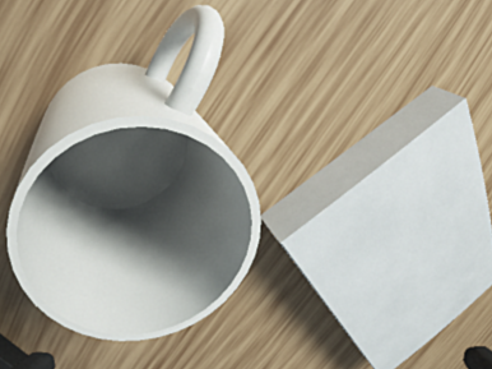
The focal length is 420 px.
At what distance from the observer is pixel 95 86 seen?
15.4 cm

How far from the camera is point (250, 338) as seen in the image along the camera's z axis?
0.315 meters

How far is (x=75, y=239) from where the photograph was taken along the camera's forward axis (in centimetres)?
18.2

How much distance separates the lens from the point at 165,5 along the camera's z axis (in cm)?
19.7

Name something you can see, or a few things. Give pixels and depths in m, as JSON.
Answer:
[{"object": "mug", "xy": [134, 197], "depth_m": 0.230}]

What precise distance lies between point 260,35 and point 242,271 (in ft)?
0.437

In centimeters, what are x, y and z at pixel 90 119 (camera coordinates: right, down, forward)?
(-4.4, -1.9, 11.3)

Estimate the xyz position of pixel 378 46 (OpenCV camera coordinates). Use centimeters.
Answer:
(8.3, -8.7, 24.6)

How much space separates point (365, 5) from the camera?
231 millimetres

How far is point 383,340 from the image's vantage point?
32.1cm

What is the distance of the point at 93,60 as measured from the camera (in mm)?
196

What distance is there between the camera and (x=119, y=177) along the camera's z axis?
222 mm
